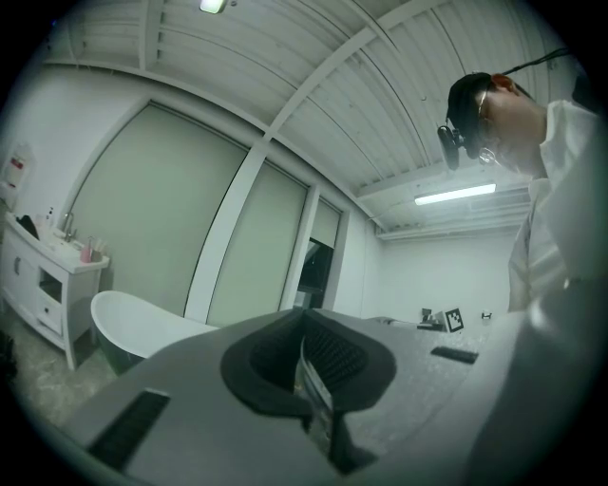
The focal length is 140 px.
Distance from camera to the spot at (207, 177): does it exceed 2 feet? Yes or no?
yes

Can you tell how far the spot at (180, 183) is from the camera? In feet, please. Round it.
approximately 4 feet

How far away from the viewer does the spot at (209, 317) sit? In feet, please. Round it.
approximately 4 feet

